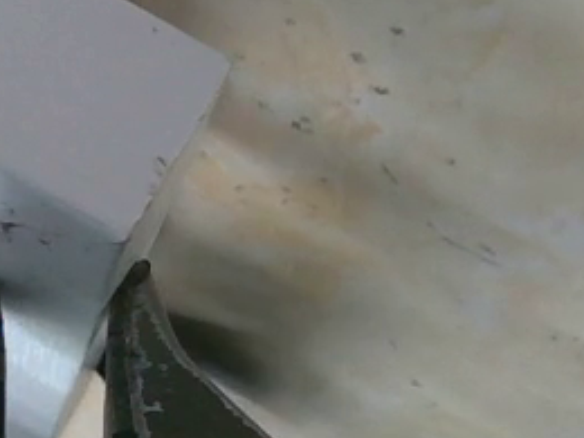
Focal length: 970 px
Looking at this photo, what's the depth of the spot at (x=472, y=133)?
Answer:
The spot at (x=472, y=133) is at a depth of 164 millimeters.
Is it the spot at (x=313, y=248) or the spot at (x=488, y=210) that's farther from the camera?
Answer:
Between the spot at (x=313, y=248) and the spot at (x=488, y=210), the object deeper in the scene is the spot at (x=313, y=248).
Give me the range from the camera to the spot at (x=73, y=329).
Answer:
In camera coordinates, the spot at (x=73, y=329) has a depth of 112 millimeters.
